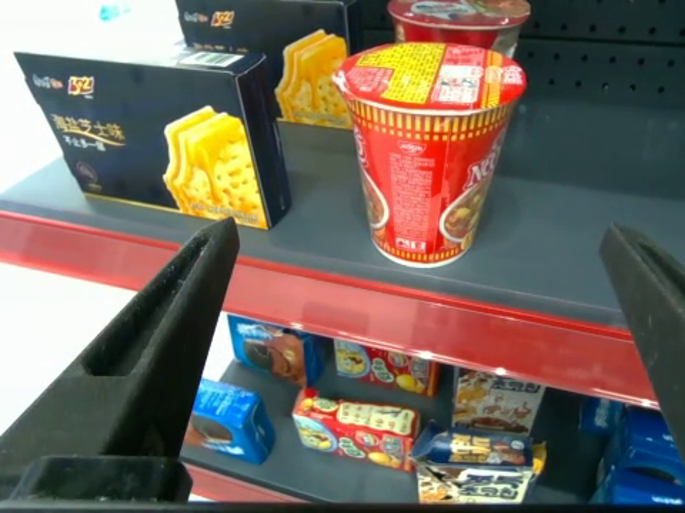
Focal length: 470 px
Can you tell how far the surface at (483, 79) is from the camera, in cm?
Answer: 21.4 cm.
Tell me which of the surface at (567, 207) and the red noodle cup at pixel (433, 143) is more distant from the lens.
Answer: The surface at (567, 207).
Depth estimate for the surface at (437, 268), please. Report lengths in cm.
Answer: 25.9 cm.
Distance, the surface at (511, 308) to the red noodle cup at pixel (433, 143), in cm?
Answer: 9.8 cm.
